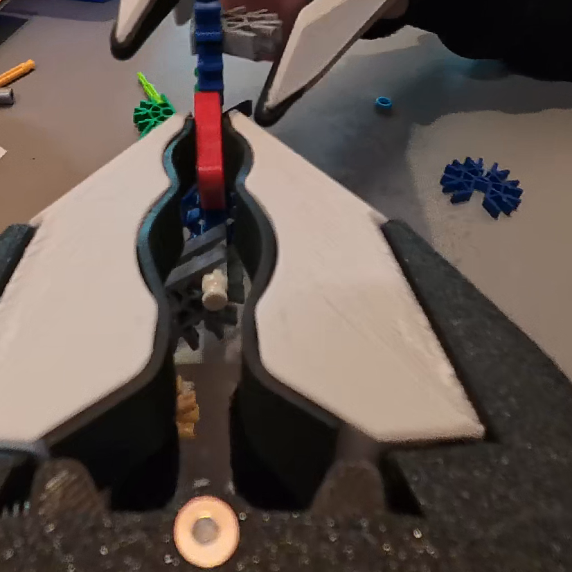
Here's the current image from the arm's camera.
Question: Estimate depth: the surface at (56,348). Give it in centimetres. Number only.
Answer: 7.3

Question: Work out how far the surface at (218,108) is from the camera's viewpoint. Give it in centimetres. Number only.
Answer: 12.4

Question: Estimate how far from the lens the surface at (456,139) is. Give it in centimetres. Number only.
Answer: 31.9

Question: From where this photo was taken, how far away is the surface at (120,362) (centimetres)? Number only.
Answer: 7.3

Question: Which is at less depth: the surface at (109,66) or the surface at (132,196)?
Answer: surface at (132,196)

